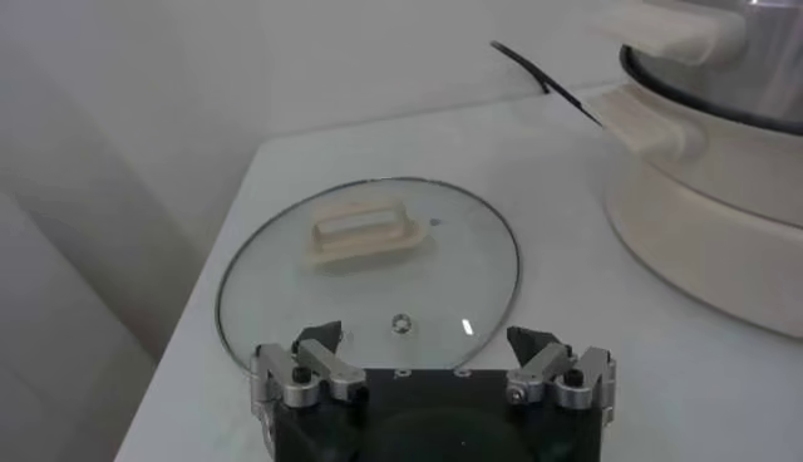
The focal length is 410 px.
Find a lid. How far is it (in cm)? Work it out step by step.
Position in the image: (364, 265)
Opposite edges: (221, 276), (520, 271)
Span in the image = √((520 - 221)² + (276 - 271)²) = 299 px
Physical span ≈ 28.1 cm
Depth = focal length × physical span / span in the image = 410 × 28.1 / 299 = 38.5 cm
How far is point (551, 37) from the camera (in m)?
0.588
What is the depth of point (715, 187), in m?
0.257
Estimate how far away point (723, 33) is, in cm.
21.0
